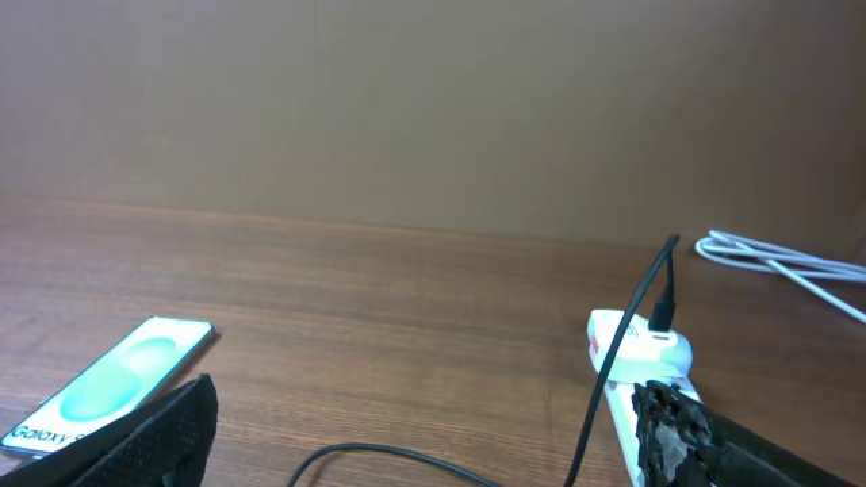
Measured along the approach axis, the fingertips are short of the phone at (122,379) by 18.8 cm.
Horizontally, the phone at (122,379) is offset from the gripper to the left.
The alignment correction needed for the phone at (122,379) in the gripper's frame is 23.9 cm to the left and 16.5 cm down.
